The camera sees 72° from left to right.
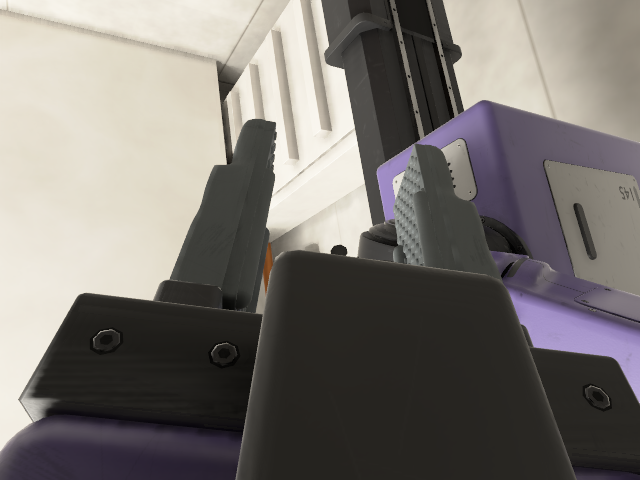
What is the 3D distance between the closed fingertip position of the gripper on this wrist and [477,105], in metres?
0.317

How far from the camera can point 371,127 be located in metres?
0.656

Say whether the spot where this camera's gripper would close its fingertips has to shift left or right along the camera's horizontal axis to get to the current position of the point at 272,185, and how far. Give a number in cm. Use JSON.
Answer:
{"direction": "left", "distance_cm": 2.0}

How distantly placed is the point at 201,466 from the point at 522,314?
26.9cm

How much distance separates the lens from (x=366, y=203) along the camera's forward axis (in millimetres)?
1621

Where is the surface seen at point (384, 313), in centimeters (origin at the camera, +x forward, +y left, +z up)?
(5.1, -0.7, -0.8)

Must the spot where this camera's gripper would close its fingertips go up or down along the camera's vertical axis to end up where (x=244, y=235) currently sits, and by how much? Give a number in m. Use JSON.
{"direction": "down", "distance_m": 0.025}

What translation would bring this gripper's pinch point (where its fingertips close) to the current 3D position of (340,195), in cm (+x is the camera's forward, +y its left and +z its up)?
(148.0, -6.9, 13.8)

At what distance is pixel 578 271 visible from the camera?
412 millimetres

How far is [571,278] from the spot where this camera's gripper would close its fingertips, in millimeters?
244

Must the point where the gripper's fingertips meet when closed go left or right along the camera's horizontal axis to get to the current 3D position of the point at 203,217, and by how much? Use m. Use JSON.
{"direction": "left", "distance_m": 0.034}

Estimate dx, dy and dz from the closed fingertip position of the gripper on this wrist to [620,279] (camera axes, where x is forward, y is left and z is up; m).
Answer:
(0.294, -0.298, -0.066)

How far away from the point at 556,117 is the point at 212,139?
1283mm

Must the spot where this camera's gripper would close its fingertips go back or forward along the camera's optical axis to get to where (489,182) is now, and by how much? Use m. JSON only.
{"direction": "forward", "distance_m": 0.252}

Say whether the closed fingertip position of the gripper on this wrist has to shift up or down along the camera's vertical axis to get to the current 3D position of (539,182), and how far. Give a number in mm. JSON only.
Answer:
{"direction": "up", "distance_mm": 29}

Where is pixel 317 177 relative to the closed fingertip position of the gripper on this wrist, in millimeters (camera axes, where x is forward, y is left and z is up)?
(1275, 15, 176)

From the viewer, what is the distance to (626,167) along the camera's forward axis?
1.772 ft

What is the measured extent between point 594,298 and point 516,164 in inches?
6.70

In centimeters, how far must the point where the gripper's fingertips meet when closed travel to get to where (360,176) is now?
134.2

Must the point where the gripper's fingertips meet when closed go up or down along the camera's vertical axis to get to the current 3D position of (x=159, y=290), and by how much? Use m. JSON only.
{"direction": "down", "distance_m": 0.035}
